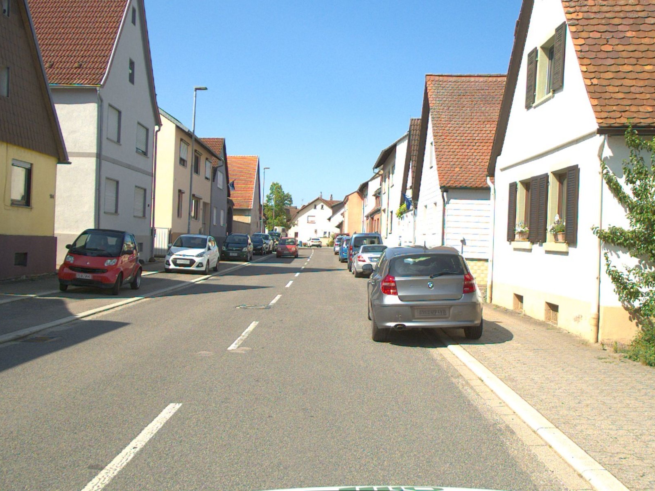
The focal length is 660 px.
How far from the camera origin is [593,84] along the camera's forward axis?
10263mm

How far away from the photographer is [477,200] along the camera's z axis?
22.8 meters

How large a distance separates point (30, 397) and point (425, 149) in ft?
79.4

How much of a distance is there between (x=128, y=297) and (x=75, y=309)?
119 inches

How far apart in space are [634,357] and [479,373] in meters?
2.50

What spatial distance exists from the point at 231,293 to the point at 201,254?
7960 mm

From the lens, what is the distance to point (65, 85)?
24.9 metres

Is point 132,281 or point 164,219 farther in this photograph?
point 164,219

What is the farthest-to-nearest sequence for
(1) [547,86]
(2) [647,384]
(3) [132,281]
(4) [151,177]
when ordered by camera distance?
(4) [151,177] → (3) [132,281] → (1) [547,86] → (2) [647,384]

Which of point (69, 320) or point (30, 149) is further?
point (30, 149)

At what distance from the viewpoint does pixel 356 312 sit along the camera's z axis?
46.5ft

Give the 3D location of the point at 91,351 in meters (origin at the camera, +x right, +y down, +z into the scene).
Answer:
(-3.24, 1.39, 9.25)

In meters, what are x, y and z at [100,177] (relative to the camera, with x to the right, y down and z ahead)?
(-8.49, -2.43, 25.14)

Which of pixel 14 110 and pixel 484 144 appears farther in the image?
pixel 484 144

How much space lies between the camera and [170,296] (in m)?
17.6

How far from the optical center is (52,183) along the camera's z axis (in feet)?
69.4

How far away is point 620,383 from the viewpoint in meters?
7.12

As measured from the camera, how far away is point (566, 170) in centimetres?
1192

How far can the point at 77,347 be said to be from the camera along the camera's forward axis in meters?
9.57

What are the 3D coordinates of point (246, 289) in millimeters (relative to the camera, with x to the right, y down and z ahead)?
(-2472, 1274, 20362)

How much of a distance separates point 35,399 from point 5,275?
13305 mm

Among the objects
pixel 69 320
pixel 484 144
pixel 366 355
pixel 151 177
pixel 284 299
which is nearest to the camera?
pixel 366 355

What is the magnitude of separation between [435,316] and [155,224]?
30.2 meters
